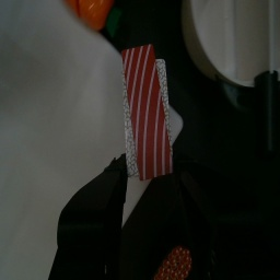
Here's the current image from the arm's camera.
1. What distance separates the salmon sushi @ <146, 109> from point <103, 92>?
3.1 inches
2. Need to know the nearer one: point <103, 92> or point <133, 118>.
point <133, 118>
3. How far away from the viewer does point <173, 60> sit?
6.9 inches
4. Give me the range from the camera to the salmon sushi @ <146, 109>.
4.6 inches
5. How far is point <212, 17> from me, looking through this camera?
6.7 inches
